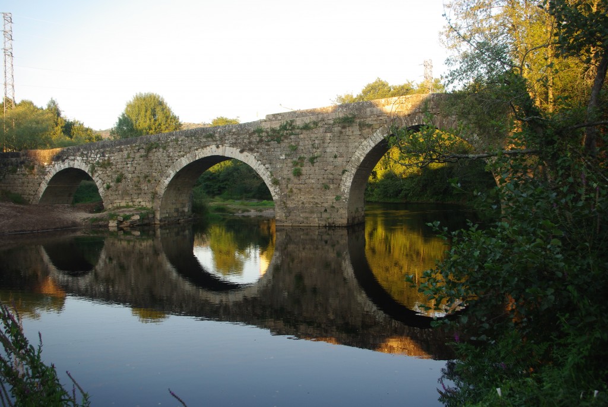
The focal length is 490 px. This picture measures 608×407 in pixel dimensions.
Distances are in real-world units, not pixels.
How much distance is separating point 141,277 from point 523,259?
7.40 meters

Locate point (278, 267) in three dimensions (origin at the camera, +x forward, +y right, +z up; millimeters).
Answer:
(9648, -512, -1271)

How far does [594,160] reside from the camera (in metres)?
4.12

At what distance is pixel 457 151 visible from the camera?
10.9 meters

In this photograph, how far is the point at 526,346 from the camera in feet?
11.9

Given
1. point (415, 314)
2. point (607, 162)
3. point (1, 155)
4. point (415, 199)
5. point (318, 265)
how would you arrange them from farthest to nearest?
point (415, 199)
point (1, 155)
point (318, 265)
point (415, 314)
point (607, 162)

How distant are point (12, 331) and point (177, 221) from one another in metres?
17.9

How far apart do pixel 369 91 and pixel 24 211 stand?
31.3 meters

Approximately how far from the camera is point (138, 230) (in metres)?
17.7

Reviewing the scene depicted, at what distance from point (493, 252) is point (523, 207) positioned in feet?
1.43

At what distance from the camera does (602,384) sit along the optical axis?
117 inches

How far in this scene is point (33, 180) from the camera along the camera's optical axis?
2317 cm

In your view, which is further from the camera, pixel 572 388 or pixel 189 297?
pixel 189 297

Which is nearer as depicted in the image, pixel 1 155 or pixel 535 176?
pixel 535 176

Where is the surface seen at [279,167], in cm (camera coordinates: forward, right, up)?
(1605, -79, 119)

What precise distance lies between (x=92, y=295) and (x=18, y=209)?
13.4 meters

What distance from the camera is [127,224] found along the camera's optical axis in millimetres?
18781

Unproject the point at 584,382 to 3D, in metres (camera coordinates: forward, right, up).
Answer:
(3.01, 1.73, -1.10)

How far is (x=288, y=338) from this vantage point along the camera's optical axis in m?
5.30

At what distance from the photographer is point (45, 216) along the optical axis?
18.7 m

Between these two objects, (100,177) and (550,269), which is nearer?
(550,269)

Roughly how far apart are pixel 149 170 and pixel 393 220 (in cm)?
968

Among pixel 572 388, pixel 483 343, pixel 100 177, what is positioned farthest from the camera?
pixel 100 177
